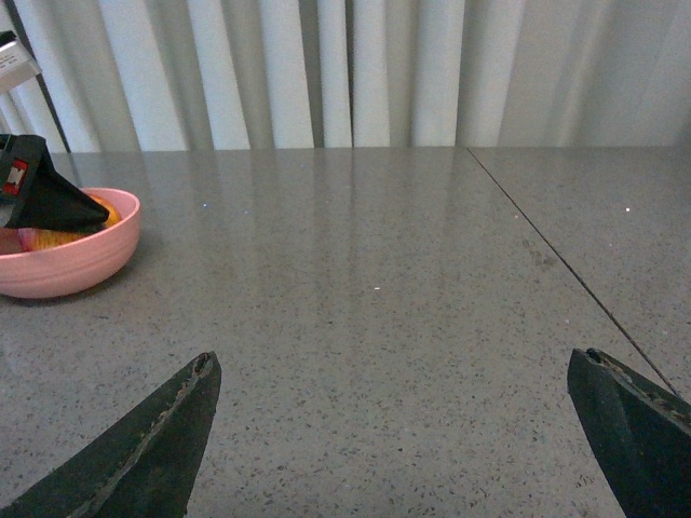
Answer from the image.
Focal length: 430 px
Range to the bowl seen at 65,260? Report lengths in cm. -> I'd estimate 30 cm.
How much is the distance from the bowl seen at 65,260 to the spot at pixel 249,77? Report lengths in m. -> About 0.49 m, straight-line.
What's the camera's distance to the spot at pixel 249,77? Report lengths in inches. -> The depth is 27 in.
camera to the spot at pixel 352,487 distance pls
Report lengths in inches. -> Looks like 8 in.
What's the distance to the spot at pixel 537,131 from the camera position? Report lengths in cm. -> Its depth is about 73 cm.
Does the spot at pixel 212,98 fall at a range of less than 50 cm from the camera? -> No
